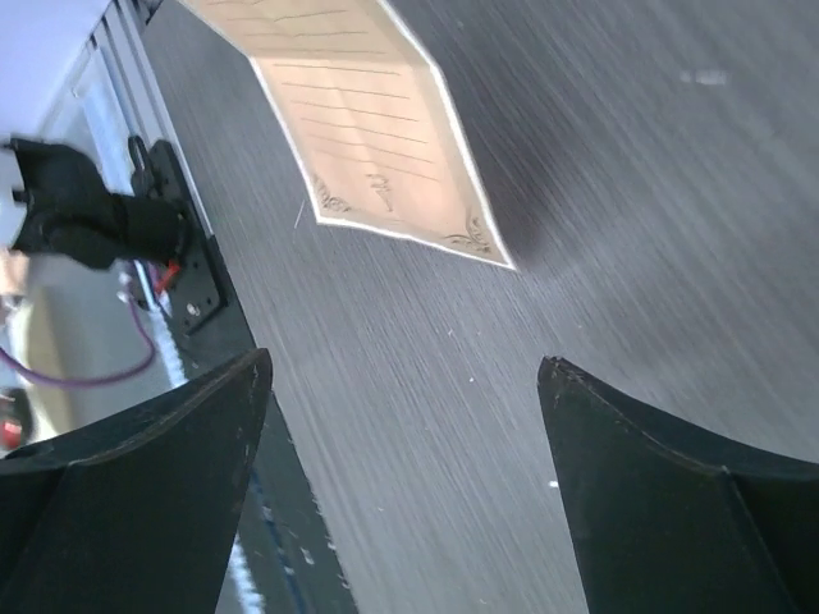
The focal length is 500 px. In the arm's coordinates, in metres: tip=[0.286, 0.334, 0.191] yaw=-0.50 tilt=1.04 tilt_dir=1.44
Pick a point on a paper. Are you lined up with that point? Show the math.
Paper: at (356, 90)
Where the gripper would land, going straight down: (560, 352)
Error right in the image ≈ -0.079 m
Error up in the image ≈ 0.138 m
Image right, in the arm's axes = (cos(yaw), sin(yaw)) = (cos(-0.50), sin(-0.50)) = (0.878, -0.479)
Image up, in the arm's axes = (-sin(yaw), cos(yaw)) = (0.479, 0.878)
Move = error right × image right + error up × image up = -0.079 × (0.878, -0.479) + 0.138 × (0.479, 0.878) = (-0.003, 0.159) m
New position = tip + move = (0.286, 0.334) + (-0.003, 0.159) = (0.283, 0.493) m
Length of the move = √((-0.003)² + 0.159²) = 0.159 m
Lined up (within 0.02 m)? 0.159 ≥ 0.02, so no
